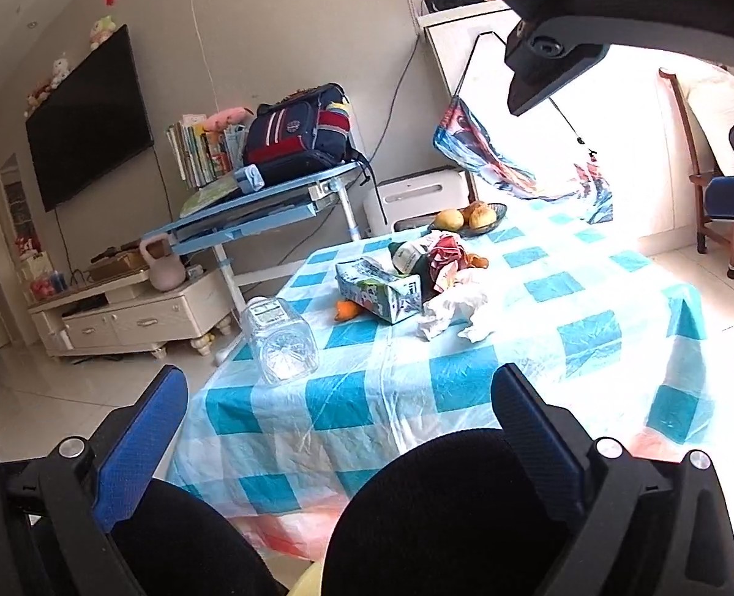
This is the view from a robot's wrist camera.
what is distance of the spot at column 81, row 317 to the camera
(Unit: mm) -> approx. 1642mm
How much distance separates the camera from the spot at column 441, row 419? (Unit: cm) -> approx. 30.0cm
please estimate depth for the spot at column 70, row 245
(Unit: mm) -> approx. 1962mm
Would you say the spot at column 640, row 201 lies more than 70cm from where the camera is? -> yes
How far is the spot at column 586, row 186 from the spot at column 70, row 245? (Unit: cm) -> approx. 287.7cm
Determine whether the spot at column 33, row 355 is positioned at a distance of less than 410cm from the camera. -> yes
